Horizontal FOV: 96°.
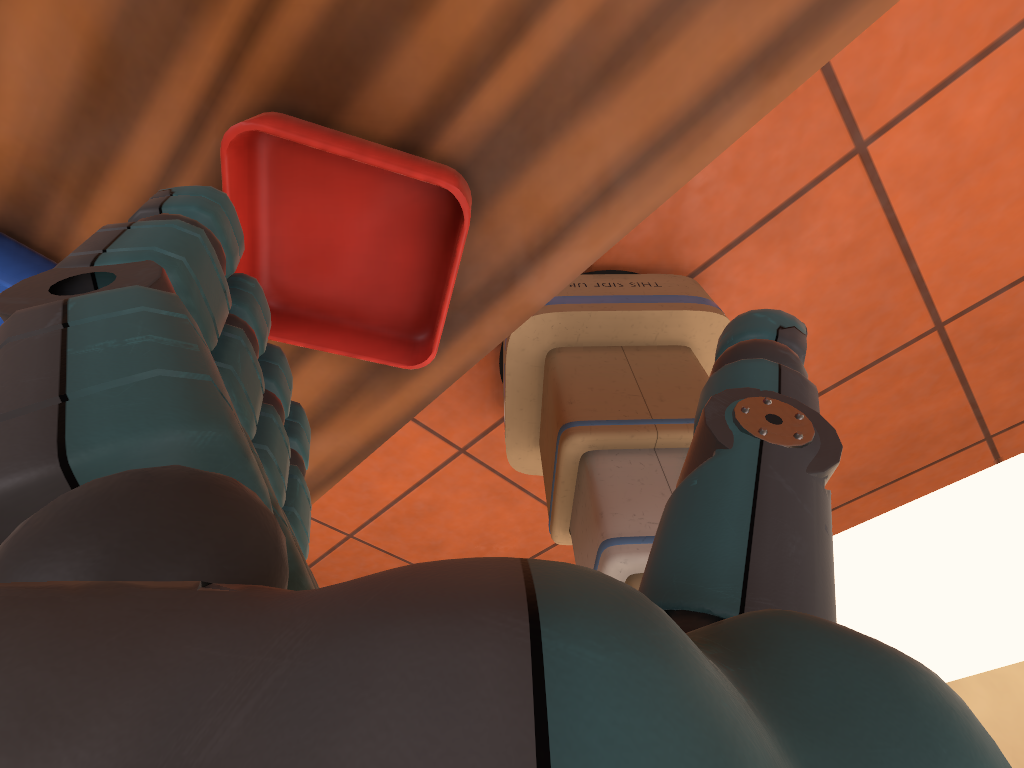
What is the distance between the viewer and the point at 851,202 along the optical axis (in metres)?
1.032

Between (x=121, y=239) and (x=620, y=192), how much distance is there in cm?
19.2

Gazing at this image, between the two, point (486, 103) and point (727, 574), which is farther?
point (486, 103)

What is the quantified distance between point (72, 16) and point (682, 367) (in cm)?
93.2

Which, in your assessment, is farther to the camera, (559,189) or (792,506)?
(559,189)

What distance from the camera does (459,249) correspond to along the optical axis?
20.3cm

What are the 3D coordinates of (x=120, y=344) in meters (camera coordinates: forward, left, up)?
(0.065, 0.055, 0.006)

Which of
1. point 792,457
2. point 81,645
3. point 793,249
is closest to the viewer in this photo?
point 81,645

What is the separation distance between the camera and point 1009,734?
2.700 m

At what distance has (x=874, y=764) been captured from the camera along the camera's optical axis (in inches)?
1.50

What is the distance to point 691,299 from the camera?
0.998m

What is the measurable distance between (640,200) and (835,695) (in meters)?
0.218

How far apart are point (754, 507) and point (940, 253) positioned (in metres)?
1.468

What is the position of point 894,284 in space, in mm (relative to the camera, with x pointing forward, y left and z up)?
(1166, -967, 252)

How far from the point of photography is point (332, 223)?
0.220 meters

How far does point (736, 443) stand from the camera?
0.108 m

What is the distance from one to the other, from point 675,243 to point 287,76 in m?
1.024

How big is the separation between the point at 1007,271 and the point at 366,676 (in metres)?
1.714

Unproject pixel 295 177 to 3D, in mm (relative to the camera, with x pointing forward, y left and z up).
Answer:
(207, 97, 93)

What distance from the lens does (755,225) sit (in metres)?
1.055

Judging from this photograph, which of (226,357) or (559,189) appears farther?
(559,189)

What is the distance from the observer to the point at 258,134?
193 millimetres

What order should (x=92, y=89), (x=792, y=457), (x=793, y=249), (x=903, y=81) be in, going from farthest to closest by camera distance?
(x=793, y=249), (x=903, y=81), (x=92, y=89), (x=792, y=457)
